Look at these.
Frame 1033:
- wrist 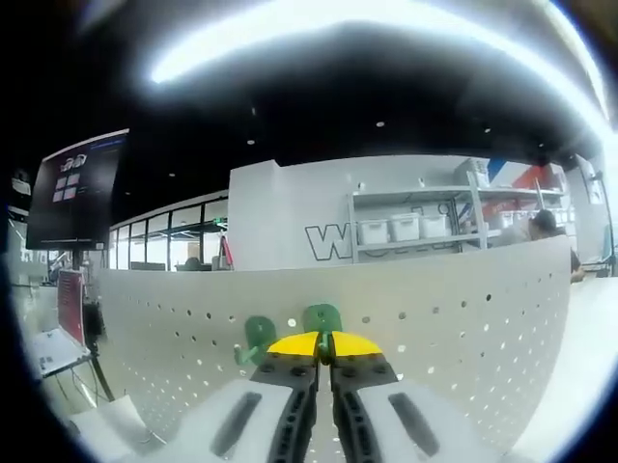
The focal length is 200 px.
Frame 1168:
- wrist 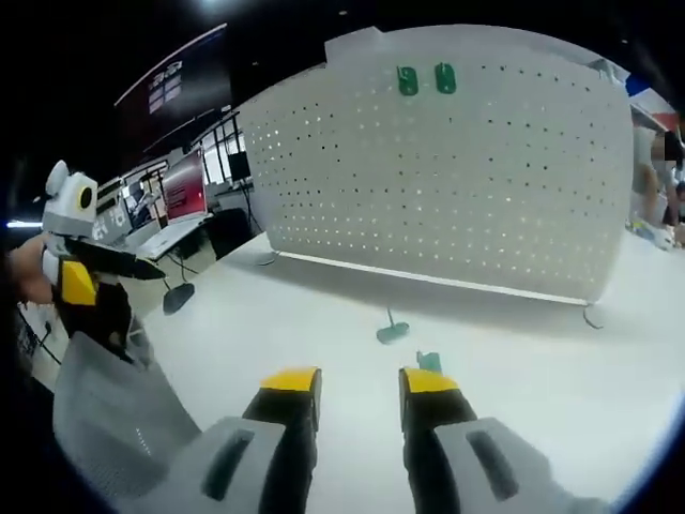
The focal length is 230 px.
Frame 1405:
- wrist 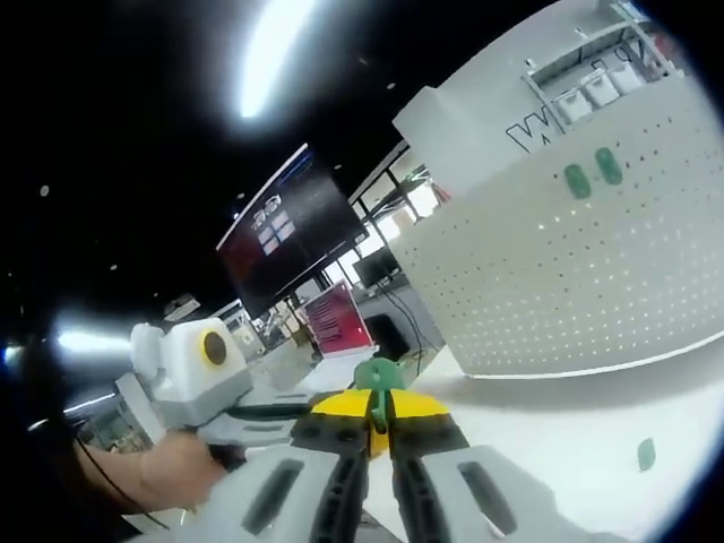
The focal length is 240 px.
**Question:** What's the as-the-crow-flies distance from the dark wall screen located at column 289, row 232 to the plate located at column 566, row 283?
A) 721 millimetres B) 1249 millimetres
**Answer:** A) 721 millimetres

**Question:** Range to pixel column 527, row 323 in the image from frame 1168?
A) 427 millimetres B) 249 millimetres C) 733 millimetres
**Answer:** B) 249 millimetres

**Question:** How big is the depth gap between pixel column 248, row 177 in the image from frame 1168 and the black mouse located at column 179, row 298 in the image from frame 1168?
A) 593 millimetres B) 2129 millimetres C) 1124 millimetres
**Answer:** B) 2129 millimetres

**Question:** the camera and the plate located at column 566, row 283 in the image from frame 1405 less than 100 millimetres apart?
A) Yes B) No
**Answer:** B) No

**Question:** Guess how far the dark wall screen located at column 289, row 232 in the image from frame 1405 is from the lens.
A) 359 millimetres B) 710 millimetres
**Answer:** B) 710 millimetres

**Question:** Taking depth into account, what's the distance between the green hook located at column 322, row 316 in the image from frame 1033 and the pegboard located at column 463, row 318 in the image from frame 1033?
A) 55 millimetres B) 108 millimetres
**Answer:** B) 108 millimetres

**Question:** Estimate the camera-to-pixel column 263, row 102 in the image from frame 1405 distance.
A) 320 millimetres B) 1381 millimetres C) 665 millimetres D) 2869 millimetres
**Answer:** B) 1381 millimetres

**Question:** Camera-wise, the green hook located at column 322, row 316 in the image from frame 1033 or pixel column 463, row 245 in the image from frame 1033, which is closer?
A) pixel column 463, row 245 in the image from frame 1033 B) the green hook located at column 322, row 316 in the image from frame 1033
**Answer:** B) the green hook located at column 322, row 316 in the image from frame 1033

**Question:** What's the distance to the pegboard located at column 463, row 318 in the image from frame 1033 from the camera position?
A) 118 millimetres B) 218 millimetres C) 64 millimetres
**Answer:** A) 118 millimetres

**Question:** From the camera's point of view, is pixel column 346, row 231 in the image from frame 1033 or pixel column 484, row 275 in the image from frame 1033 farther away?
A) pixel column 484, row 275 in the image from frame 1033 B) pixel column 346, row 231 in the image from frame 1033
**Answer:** B) pixel column 346, row 231 in the image from frame 1033

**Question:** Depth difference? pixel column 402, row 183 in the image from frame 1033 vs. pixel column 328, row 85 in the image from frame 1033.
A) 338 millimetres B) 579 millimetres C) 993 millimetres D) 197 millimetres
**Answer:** C) 993 millimetres

